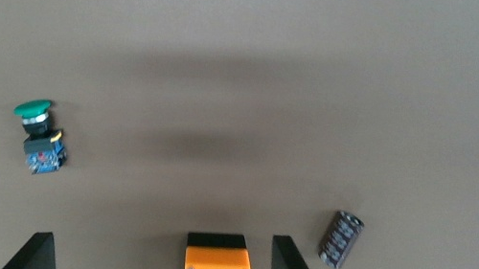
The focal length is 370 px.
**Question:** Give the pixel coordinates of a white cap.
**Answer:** not visible

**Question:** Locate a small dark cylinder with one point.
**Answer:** x=341, y=238

